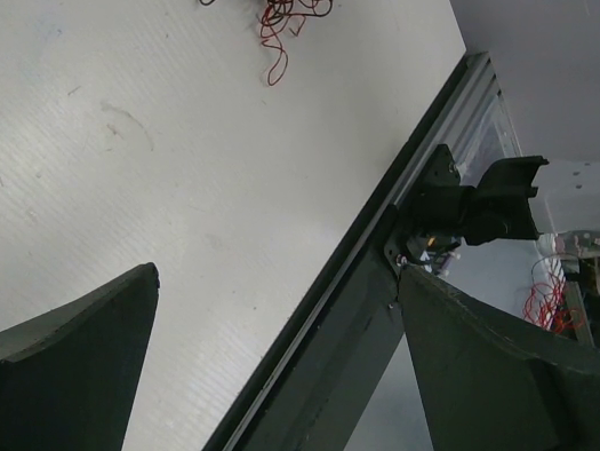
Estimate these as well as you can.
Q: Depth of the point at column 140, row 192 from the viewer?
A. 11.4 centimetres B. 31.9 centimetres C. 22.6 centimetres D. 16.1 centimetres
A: B. 31.9 centimetres
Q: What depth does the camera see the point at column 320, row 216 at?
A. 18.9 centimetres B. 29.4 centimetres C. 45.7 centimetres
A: C. 45.7 centimetres
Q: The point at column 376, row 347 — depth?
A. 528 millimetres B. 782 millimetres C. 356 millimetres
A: A. 528 millimetres
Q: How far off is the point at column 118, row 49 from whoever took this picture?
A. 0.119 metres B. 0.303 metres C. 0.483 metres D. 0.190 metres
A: B. 0.303 metres
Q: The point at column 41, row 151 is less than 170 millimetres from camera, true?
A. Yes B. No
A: B. No
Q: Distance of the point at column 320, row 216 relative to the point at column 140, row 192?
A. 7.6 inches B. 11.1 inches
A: A. 7.6 inches
